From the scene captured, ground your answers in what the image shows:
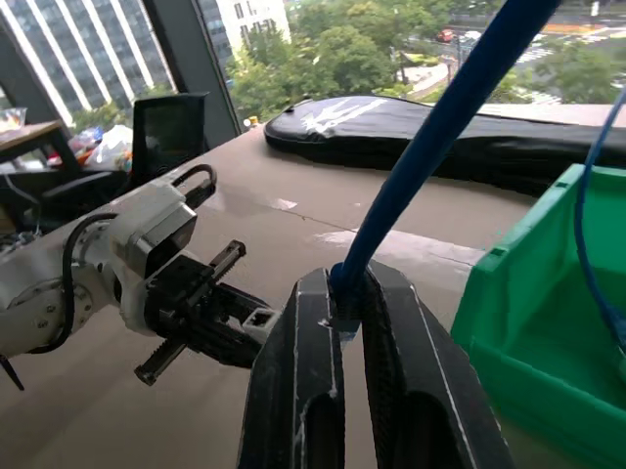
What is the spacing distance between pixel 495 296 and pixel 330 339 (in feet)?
0.625

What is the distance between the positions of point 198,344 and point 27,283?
120 millimetres

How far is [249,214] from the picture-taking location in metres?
0.524

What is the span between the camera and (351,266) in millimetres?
83

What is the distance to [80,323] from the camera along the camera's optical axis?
0.277 m

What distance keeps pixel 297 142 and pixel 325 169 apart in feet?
0.357

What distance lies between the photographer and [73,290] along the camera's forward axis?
263 mm

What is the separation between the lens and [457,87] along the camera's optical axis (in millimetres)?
61

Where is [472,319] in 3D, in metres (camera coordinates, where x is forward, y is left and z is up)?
(0.215, -0.093, -0.048)

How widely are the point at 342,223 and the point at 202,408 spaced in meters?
0.254

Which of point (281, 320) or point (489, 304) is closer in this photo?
point (281, 320)

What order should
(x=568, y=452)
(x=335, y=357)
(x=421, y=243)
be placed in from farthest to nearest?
1. (x=421, y=243)
2. (x=568, y=452)
3. (x=335, y=357)

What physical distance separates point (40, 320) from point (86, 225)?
0.234ft

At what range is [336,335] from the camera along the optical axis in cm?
6.8

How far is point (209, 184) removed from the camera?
12.72 inches

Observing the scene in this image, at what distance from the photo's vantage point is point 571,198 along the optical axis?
10.90 inches

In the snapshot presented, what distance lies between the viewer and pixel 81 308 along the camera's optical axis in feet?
0.896

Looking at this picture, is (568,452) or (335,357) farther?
(568,452)

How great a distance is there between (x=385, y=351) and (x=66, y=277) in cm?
25.9

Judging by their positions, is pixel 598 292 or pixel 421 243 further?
pixel 421 243

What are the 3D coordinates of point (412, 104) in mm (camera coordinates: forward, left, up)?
(708, -193, 241)

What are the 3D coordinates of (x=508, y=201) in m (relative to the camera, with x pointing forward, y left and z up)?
(0.404, -0.212, 0.035)

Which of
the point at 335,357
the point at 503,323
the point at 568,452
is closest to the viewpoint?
the point at 335,357
